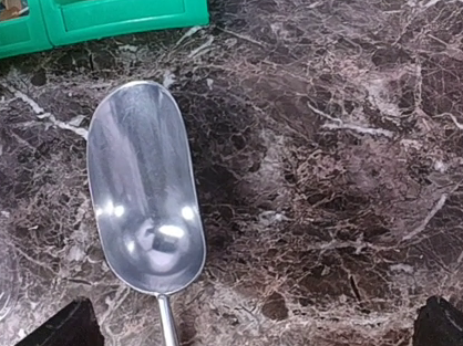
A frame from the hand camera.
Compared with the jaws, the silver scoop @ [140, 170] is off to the left.
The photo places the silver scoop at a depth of 8 inches.
